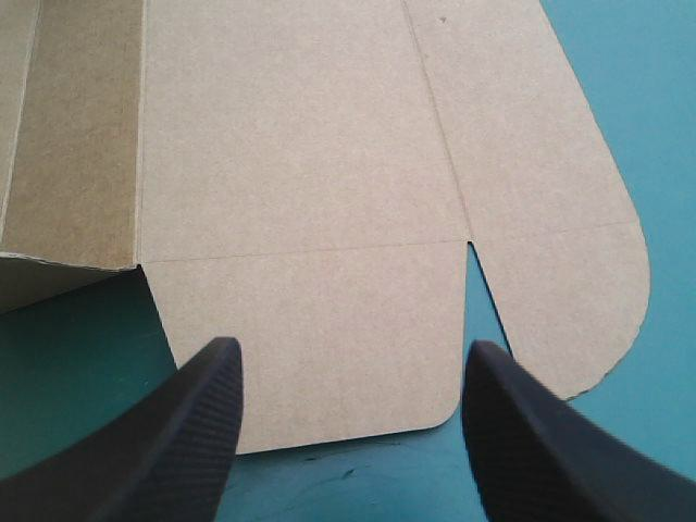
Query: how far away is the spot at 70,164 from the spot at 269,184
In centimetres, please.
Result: 12.3 cm
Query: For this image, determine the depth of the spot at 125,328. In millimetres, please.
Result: 296 mm
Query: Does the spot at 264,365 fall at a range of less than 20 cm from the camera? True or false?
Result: false
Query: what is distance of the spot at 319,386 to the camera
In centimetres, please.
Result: 26.5 cm
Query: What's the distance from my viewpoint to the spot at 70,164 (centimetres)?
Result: 33.2 cm
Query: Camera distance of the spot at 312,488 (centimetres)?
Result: 25.6 cm
